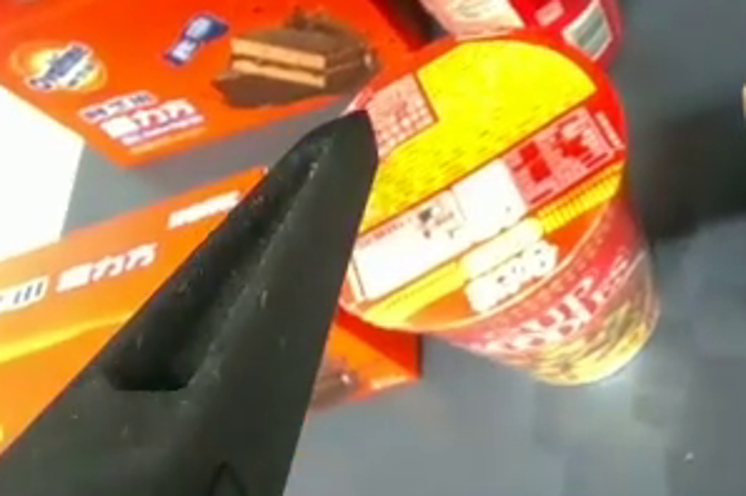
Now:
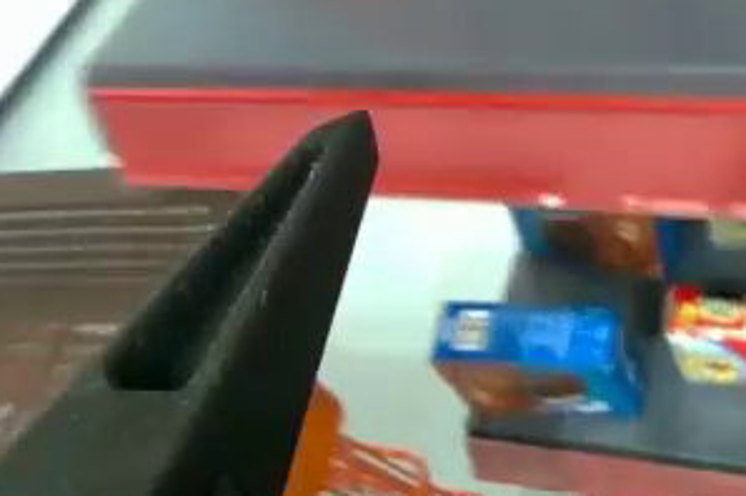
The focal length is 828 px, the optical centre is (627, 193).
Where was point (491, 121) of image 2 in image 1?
out of view
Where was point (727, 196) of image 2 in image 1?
out of view
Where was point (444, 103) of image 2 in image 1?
out of view
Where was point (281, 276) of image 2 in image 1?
on the gripper
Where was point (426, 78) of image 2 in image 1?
out of view
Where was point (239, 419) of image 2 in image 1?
on the gripper
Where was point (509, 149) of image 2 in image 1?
out of view
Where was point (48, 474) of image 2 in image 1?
on the gripper
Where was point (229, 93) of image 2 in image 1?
out of view
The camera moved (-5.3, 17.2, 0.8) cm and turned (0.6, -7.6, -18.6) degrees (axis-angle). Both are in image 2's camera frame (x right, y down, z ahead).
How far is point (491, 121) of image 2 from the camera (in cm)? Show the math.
Same point in image 1: out of view, so can't triangulate
Depth ≈ 28.3 cm
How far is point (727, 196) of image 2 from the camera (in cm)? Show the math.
Same point in image 1: out of view, so can't triangulate
Depth ≈ 27.1 cm
